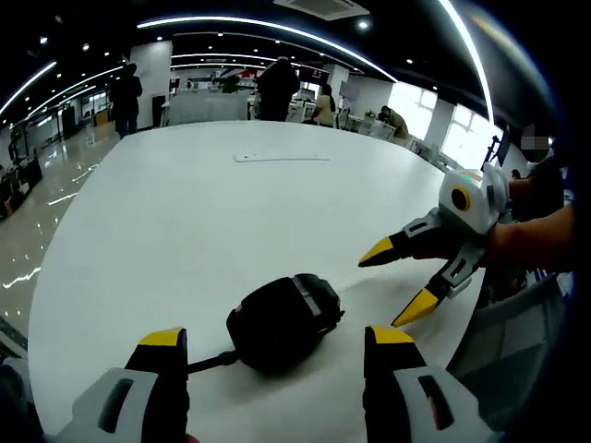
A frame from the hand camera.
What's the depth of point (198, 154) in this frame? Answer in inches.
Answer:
18.2 inches
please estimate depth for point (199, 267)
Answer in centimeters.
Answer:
21.6 centimeters
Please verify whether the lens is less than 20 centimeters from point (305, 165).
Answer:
nope
